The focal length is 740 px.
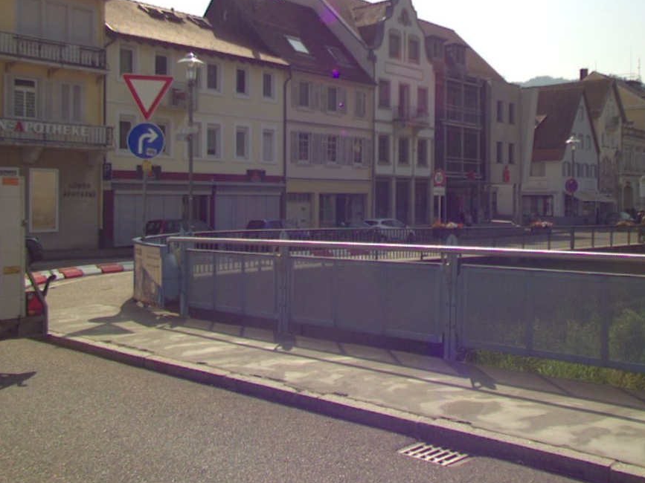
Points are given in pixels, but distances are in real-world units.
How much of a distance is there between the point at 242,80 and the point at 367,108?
10.1 meters

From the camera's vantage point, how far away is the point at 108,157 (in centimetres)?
3219

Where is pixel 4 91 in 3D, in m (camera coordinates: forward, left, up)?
(28.37, 12.10, 5.59)

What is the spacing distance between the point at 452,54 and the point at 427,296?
168 ft

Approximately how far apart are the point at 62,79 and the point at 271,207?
1285cm

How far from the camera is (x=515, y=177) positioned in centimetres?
6040

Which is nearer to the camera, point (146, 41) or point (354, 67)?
point (146, 41)

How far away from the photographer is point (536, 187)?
225 ft

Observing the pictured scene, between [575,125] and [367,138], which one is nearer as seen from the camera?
[367,138]

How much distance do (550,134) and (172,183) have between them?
45.1m

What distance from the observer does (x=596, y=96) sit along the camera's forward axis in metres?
74.9

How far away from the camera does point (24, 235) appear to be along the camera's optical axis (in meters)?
6.92

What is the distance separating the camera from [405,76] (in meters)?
48.4

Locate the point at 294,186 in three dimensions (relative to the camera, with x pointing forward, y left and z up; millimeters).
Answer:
(40812, 1549, 2950)

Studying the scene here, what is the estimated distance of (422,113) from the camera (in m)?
48.5

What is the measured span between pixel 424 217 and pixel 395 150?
5.86 m

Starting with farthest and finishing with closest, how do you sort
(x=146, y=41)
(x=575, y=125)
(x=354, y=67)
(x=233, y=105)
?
1. (x=575, y=125)
2. (x=354, y=67)
3. (x=233, y=105)
4. (x=146, y=41)

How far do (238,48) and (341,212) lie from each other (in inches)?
466

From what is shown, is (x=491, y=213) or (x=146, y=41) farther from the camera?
(x=491, y=213)

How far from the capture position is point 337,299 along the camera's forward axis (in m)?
7.78

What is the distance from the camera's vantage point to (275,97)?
39448mm

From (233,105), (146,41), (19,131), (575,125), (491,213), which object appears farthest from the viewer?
(575,125)

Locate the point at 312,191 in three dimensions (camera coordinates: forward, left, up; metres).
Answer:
(41.96, 0.58, 2.78)
